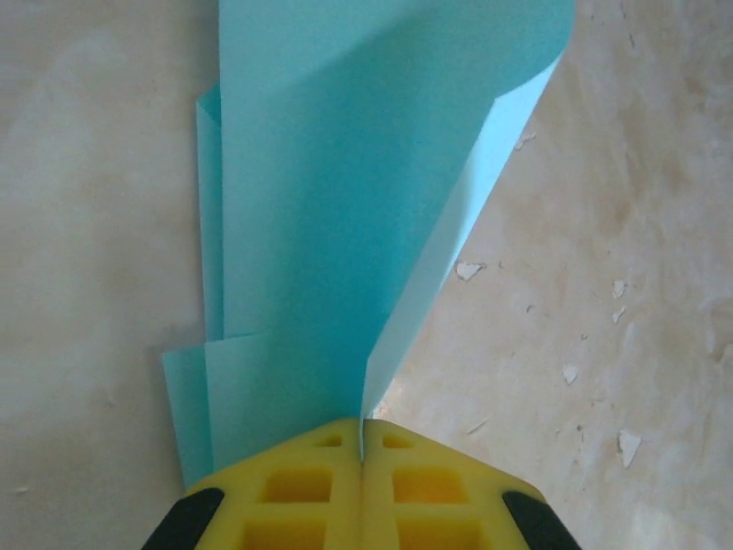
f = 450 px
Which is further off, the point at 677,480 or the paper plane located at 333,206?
the point at 677,480

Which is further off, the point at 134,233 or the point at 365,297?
the point at 365,297

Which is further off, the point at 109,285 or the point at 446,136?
the point at 446,136

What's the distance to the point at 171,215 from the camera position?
approximately 83 mm

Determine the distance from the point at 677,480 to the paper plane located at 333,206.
approximately 179 mm

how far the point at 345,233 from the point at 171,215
approximately 37 mm

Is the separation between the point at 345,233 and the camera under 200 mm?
yes

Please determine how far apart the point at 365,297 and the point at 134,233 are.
approximately 49 mm

